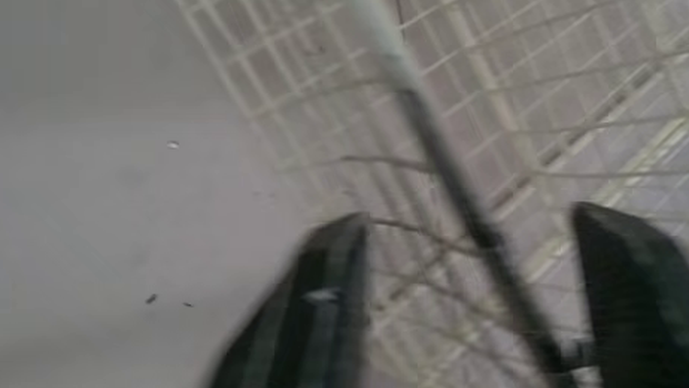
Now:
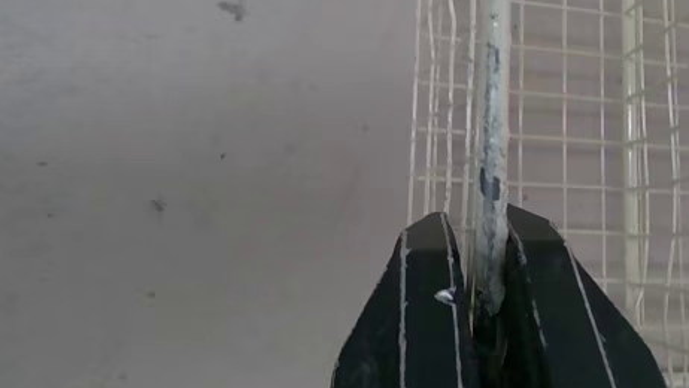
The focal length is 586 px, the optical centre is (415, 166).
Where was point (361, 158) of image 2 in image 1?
out of view
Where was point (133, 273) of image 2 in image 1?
out of view
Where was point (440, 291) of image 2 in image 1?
on the gripper
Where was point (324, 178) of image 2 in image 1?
out of view
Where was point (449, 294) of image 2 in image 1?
on the gripper
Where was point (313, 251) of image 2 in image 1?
out of view
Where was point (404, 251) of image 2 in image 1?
on the gripper
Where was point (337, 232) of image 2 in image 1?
out of view
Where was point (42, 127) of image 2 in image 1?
out of view
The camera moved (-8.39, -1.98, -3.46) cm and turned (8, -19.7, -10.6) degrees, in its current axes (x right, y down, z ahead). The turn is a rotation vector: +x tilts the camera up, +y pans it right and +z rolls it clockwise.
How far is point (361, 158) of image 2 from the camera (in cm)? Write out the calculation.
Same point in image 1: out of view, so can't triangulate
Depth ≈ 18.1 cm
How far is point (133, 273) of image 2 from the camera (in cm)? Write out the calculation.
Same point in image 1: out of view, so can't triangulate
Depth ≈ 16.5 cm
